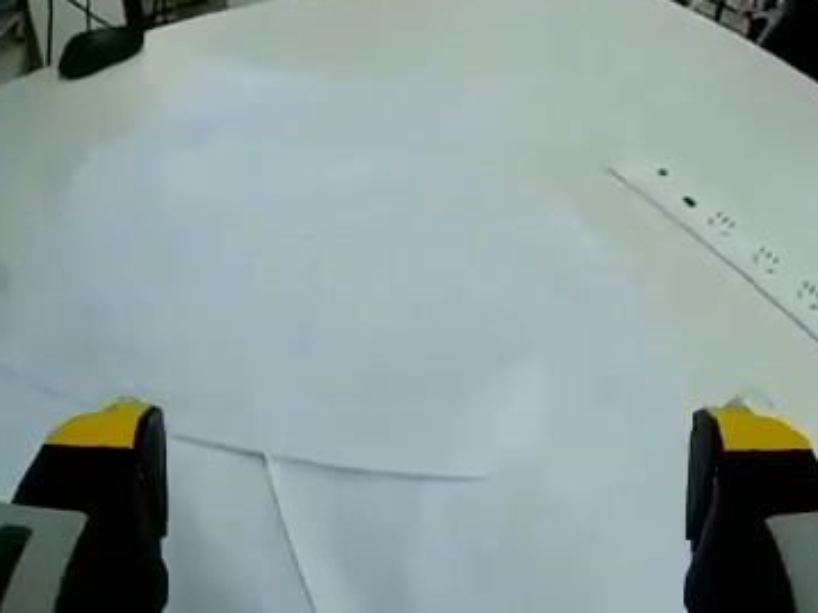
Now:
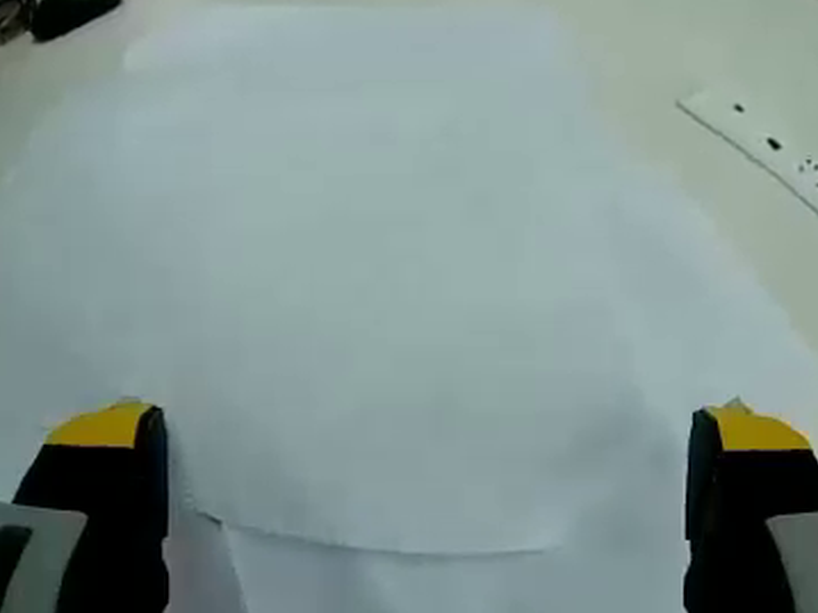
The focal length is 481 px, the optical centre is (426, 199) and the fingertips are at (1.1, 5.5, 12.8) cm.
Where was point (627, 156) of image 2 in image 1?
[562, 212]
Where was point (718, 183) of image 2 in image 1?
[633, 234]
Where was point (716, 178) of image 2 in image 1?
[632, 231]
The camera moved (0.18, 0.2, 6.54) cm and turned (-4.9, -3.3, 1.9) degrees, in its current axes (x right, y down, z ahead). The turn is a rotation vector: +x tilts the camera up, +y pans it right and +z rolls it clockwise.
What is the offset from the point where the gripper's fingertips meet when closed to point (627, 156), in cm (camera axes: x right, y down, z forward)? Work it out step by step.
Same point in image 1: (562, 212)
Lens distortion: too large to triangulate
Depth ≈ 20.5 cm
Right of the camera ≈ 9.2 cm
Down from the camera ≈ -2.0 cm
Offset = (right, down, depth) - fingertips = (9.2, -2.0, 20.5) - (1.1, 5.5, 12.8) = (8.1, -7.5, 7.7) cm
Between the fingers? no
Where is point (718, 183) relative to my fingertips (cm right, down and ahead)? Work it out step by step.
Same point in image 1: (633, 234)
Lens distortion: too large to triangulate
Depth ≈ 19.4 cm
Right of the camera ≈ 13.6 cm
Down from the camera ≈ -0.7 cm
Offset = (right, down, depth) - fingertips = (13.6, -0.7, 19.4) - (1.1, 5.5, 12.8) = (12.5, -6.2, 6.6) cm
Between the fingers? no
